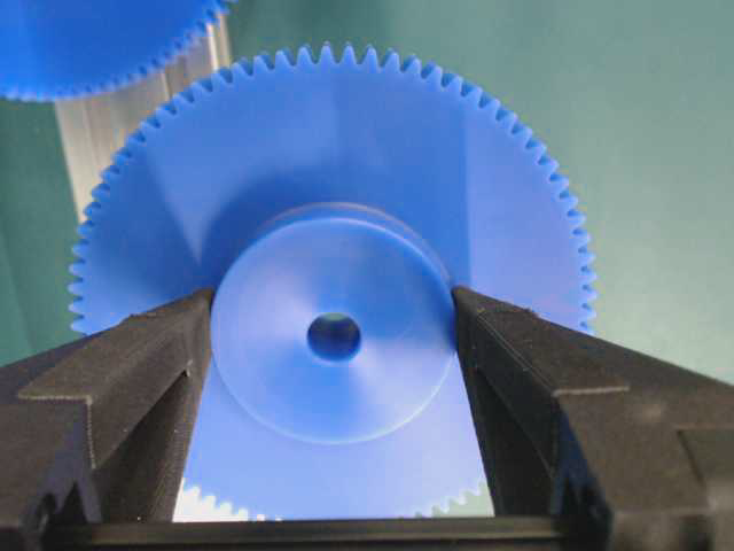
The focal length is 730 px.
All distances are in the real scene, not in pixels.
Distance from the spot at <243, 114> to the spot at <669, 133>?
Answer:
7.6 in
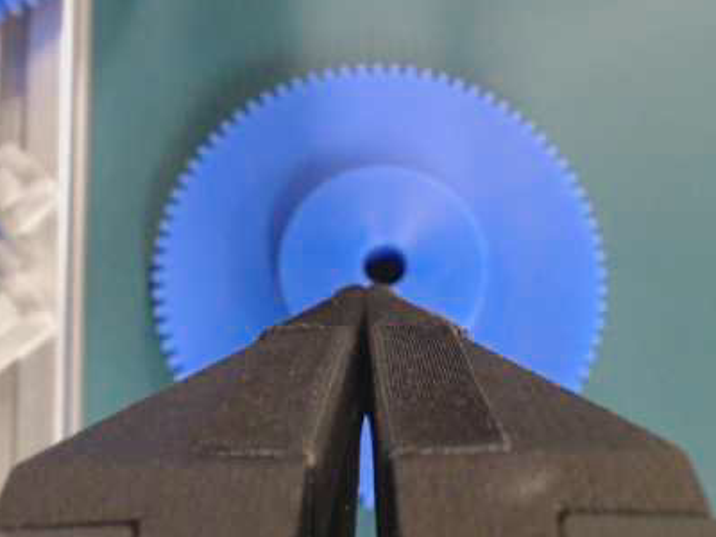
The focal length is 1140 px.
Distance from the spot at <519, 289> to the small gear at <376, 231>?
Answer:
1.7 in
